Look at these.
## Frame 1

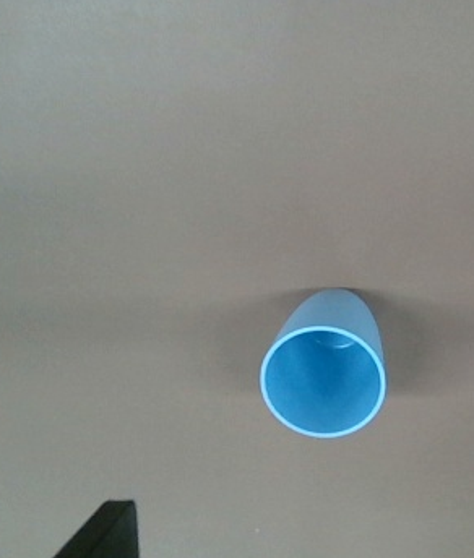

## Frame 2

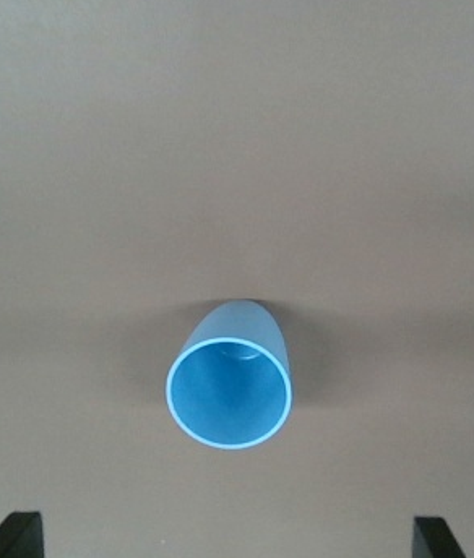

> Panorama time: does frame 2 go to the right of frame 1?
yes
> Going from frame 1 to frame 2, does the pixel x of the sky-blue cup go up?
no
